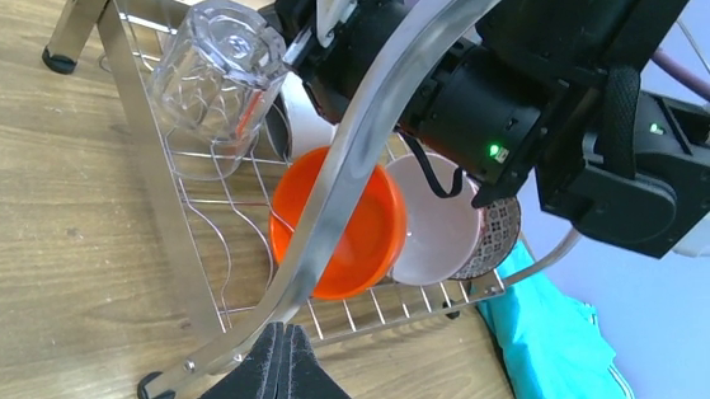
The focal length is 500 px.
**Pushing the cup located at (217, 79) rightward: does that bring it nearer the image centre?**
yes

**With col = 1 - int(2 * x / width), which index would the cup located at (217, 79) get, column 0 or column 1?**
column 1

